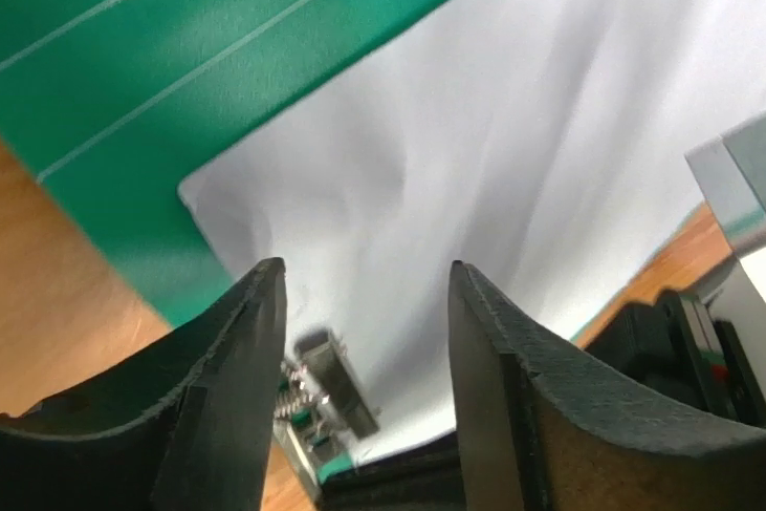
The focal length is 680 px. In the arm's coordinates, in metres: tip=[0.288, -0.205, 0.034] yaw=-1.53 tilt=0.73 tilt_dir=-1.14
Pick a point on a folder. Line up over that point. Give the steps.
Folder: at (209, 14)
Going straight down, the gripper lands at: (290, 217)
Error right in the picture ≈ -0.016 m
Error up in the picture ≈ 0.056 m
Picture right, in the arm's axes = (cos(yaw), sin(yaw)) = (cos(-1.53), sin(-1.53)) = (0.041, -0.999)
Picture up, in the arm's axes = (-sin(yaw), cos(yaw)) = (0.999, 0.041)
Move = error right × picture right + error up × picture up = -0.016 × (0.041, -0.999) + 0.056 × (0.999, 0.041) = (0.055, 0.018) m
New position = tip + move = (0.288, -0.205) + (0.055, 0.018) = (0.343, -0.187) m
Length of the move = √(0.055² + 0.018²) = 0.058 m
Lined up already (within 0.02 m)? 0.058 ≥ 0.02, so no
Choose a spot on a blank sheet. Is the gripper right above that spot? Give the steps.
Blank sheet: at (571, 124)
Going straight down, the gripper lands at: (290, 217)
Error right in the picture ≈ 0.116 m
Error up in the picture ≈ -0.015 m, after correcting for the viewing angle (in raw pixels, the point is above the landing spot)
Picture right, in the arm's axes = (cos(yaw), sin(yaw)) = (cos(-1.53), sin(-1.53)) = (0.041, -0.999)
Picture up, in the arm's axes = (-sin(yaw), cos(yaw)) = (0.999, 0.041)
Move = error right × picture right + error up × picture up = 0.116 × (0.041, -0.999) + (-0.015) × (0.999, 0.041) = (-0.010, -0.116) m
New position = tip + move = (0.288, -0.205) + (-0.010, -0.116) = (0.278, -0.321) m
Length of the move = √((-0.010)² + (-0.116)²) = 0.116 m
Lined up (within 0.02 m)? 0.116 ≥ 0.02, so no
